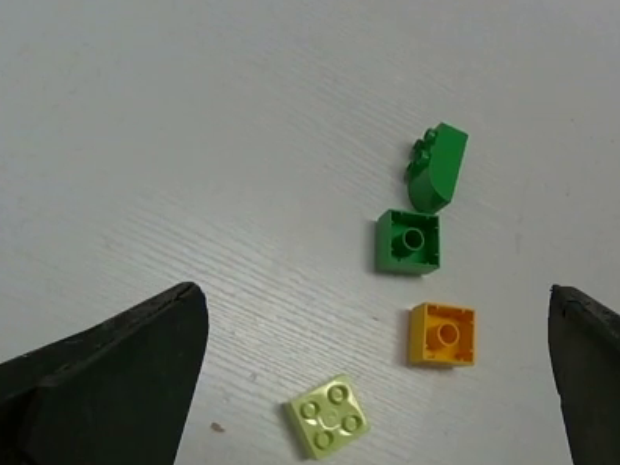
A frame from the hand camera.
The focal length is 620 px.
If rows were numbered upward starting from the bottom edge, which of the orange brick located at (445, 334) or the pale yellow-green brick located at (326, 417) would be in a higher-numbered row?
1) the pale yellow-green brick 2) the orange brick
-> 2
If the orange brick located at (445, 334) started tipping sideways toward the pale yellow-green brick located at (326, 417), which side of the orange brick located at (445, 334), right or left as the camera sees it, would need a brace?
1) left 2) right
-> 1
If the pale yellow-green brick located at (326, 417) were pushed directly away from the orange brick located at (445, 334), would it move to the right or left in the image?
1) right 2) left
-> 2
